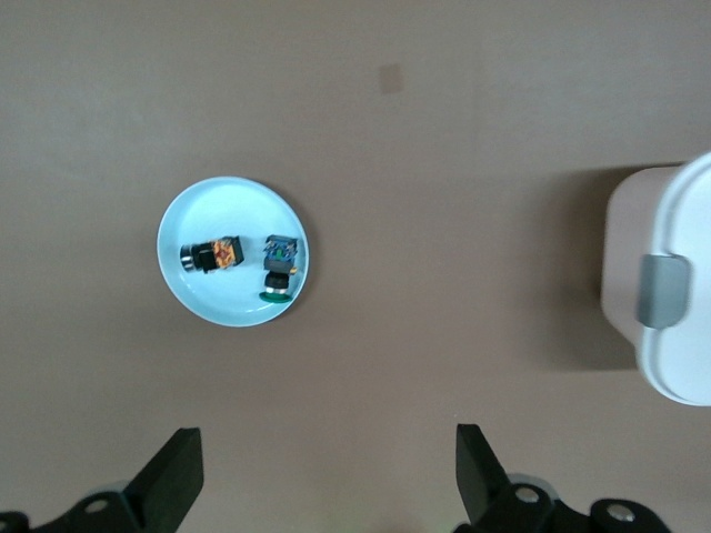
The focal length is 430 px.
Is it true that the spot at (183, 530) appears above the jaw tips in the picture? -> No.
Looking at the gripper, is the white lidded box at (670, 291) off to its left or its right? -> I'd say right.
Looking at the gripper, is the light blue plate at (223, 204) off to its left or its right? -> I'd say left.
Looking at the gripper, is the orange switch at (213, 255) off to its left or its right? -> I'd say left.
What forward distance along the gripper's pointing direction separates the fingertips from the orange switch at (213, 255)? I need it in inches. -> Around 13.7 in to go.
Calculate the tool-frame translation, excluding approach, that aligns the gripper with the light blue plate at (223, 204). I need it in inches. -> Move 6.0 in to the left and 4.4 in up.
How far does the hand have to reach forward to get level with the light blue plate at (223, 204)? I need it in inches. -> About 14.3 in, forward only.
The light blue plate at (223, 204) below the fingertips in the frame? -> No.
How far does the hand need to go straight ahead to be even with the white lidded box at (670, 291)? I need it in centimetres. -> 20.5 cm from the fingertips.
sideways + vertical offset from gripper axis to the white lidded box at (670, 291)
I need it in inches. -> In the gripper's frame, pointing the fingers straight at the white lidded box at (670, 291) calls for a shift of 10.9 in to the right and 1.1 in up.
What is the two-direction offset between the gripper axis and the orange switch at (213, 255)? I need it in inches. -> The alignment correction needed for the orange switch at (213, 255) in gripper coordinates is 6.4 in to the left and 2.0 in up.
